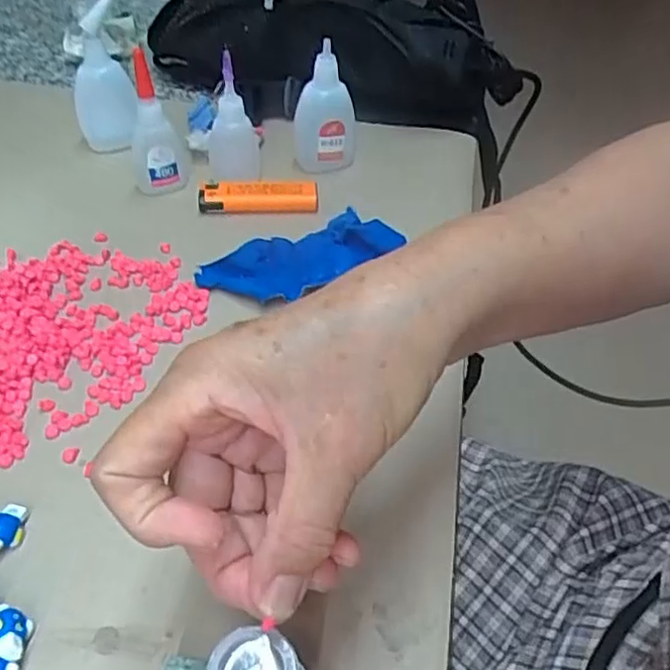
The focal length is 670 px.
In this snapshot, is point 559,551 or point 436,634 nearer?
point 436,634

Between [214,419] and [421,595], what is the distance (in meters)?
0.129

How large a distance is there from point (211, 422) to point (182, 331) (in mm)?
183

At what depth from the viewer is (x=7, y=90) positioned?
0.593 metres

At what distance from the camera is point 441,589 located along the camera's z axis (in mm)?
271

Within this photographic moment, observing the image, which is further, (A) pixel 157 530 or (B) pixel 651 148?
(B) pixel 651 148

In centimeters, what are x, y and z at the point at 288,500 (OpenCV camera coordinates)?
(-1.4, 4.9, 19.6)

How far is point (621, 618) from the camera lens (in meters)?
0.319

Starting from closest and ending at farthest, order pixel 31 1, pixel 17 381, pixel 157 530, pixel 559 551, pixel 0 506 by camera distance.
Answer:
pixel 157 530
pixel 0 506
pixel 17 381
pixel 559 551
pixel 31 1

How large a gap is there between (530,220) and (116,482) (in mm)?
169

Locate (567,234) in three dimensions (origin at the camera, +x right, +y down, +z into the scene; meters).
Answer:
(0.088, -0.038, 0.253)

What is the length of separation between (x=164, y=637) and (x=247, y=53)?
1.627 ft

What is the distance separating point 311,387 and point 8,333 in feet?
0.778

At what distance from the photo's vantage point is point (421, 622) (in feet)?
0.863

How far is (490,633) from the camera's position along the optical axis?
1.271ft

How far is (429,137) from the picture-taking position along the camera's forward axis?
1.791 ft

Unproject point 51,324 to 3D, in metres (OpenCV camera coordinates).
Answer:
(-0.157, -0.006, 0.368)

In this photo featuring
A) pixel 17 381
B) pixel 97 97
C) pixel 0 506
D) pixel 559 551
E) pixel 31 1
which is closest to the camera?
pixel 0 506

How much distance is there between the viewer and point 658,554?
14.24 inches

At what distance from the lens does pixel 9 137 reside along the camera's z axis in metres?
0.575

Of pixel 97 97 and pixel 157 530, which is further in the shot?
pixel 97 97

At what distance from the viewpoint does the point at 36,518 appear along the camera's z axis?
0.955 ft

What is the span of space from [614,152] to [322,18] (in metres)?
0.312
